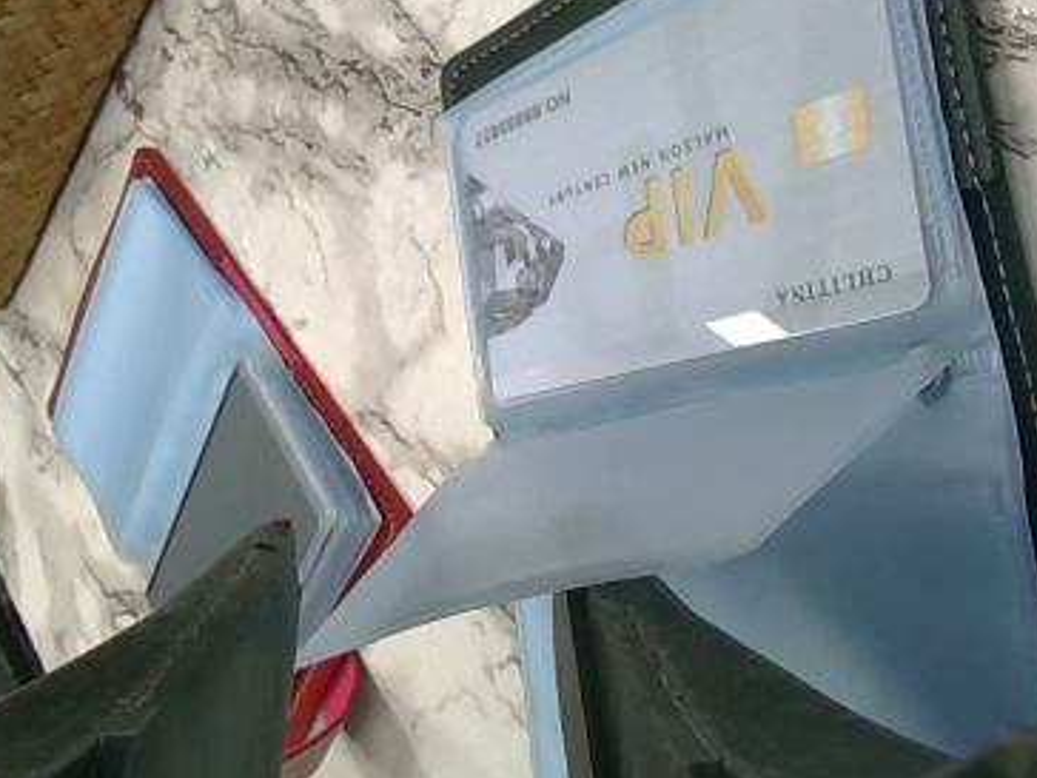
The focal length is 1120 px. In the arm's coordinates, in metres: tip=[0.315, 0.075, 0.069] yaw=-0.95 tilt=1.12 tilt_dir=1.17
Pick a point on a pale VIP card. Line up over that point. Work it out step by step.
Pale VIP card: at (688, 195)
Where the gripper would land: (453, 547)
Error right in the image: about 0.009 m
Error up in the image: about 0.051 m
Image right, in the arm's axes = (cos(yaw), sin(yaw)) = (cos(-0.95), sin(-0.95)) = (0.582, -0.813)
Image up, in the arm's axes = (-sin(yaw), cos(yaw)) = (0.813, 0.582)
Move = error right * image right + error up * image up = 0.009 * (0.582, -0.813) + 0.051 * (0.813, 0.582) = (0.047, 0.022) m
Goal = tip + move = (0.315, 0.075) + (0.047, 0.022) = (0.362, 0.097) m
Distance to move = sqrt(0.047^2 + 0.022^2) = 0.052 m
Lined up to begin with (within 0.02 m)? 0.052 >= 0.02, so no
